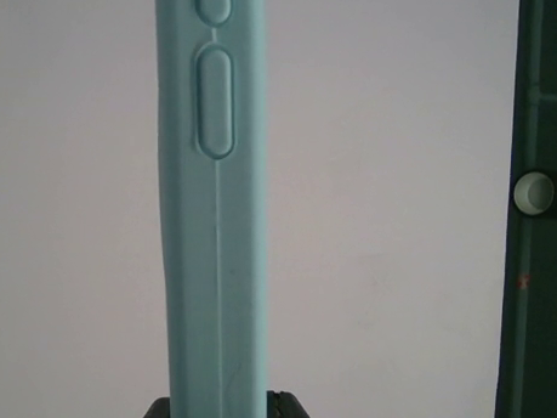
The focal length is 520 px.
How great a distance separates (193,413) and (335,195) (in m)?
0.587

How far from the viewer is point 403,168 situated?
2.287 ft

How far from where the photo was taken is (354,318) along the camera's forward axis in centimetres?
66.4

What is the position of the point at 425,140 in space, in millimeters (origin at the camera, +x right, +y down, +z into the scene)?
(189, -88, 715)

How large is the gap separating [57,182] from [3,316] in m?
0.134

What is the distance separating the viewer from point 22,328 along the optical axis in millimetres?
457

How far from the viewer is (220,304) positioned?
0.060m

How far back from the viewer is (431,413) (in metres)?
0.737

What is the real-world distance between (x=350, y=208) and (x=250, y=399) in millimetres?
599

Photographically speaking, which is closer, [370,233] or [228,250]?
[228,250]

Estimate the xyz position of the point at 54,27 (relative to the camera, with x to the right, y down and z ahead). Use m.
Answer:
(-0.209, -0.169, 0.471)

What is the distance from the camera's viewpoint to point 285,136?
1.984 feet

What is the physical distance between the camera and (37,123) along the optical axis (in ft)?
1.520

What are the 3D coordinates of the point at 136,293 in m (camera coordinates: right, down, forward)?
(-0.145, 0.086, 0.514)

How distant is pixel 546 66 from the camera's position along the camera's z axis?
240.0 centimetres

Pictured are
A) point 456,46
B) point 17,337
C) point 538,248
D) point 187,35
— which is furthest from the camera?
point 538,248

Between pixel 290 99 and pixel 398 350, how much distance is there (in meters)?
0.357

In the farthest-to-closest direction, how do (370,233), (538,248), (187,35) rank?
1. (538,248)
2. (370,233)
3. (187,35)

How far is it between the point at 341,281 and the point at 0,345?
392 mm

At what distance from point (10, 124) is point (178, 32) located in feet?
1.517

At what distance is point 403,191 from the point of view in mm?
698

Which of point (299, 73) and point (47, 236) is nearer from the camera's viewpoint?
point (47, 236)

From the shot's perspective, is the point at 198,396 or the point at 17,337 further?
the point at 17,337
